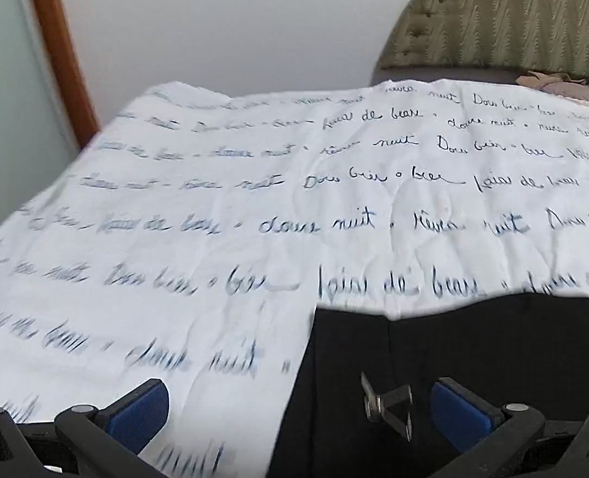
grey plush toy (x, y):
Not in the image.
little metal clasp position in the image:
x=385, y=405
